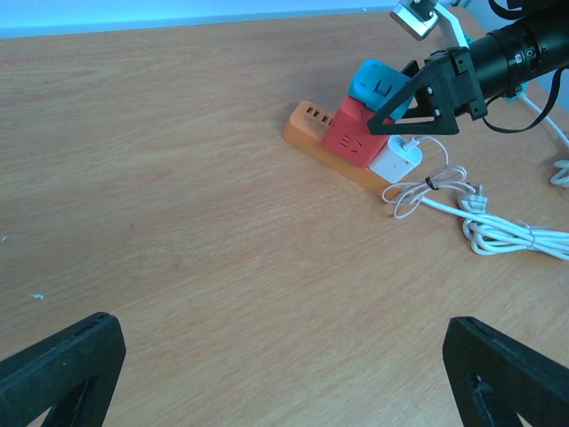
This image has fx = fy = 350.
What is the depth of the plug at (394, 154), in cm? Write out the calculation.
True size ≈ 4.0 cm
Edge pixels: (383, 147), (413, 168)
Size in the image = √((413 - 383)² + (168 - 147)²) = 37 px
Depth = focal length × true size / size in the image = 350 × 4.0 / 37 = 37.8 cm
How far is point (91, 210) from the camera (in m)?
0.324
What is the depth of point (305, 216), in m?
0.388
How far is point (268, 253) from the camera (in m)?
0.354
